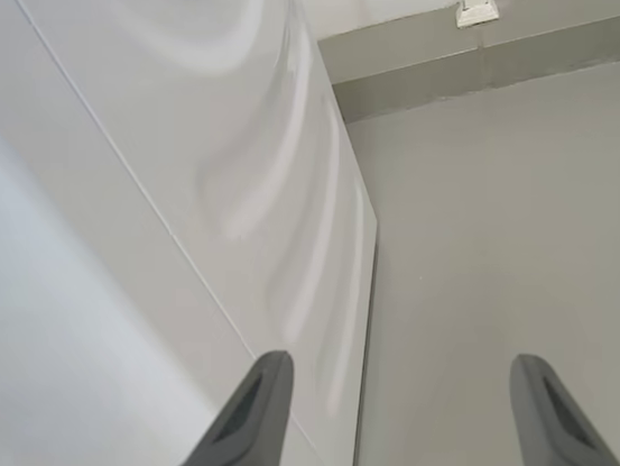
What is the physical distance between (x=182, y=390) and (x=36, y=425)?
0.085 m

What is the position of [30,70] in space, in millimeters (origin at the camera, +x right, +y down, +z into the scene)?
(-86, -50, 186)

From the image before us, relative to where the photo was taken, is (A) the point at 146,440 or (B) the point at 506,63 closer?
(A) the point at 146,440

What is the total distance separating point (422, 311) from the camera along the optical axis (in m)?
0.493

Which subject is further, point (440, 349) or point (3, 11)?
point (440, 349)

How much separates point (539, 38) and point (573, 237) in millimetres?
304

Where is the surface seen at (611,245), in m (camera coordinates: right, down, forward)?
(0.269, 0.010, 0.462)

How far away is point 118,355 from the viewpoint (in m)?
0.226

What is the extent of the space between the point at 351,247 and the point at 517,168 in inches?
9.03

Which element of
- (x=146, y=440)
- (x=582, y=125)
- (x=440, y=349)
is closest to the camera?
(x=146, y=440)

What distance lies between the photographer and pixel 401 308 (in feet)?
1.655

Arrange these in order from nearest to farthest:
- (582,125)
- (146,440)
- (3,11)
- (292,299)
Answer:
(3,11), (146,440), (292,299), (582,125)

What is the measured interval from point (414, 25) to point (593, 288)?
49.2 centimetres

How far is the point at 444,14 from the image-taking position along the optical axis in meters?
0.777

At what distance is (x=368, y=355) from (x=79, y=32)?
350 millimetres

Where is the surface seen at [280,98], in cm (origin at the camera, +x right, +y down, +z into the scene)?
(-1.8, -8.9, 38.2)

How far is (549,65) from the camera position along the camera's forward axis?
676 millimetres

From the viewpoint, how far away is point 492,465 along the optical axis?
1.195 ft

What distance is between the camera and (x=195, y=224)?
0.258 metres

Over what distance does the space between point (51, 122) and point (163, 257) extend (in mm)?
66

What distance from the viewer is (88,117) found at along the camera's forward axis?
8.08 inches

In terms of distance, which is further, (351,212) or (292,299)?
(351,212)

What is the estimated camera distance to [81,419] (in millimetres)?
262
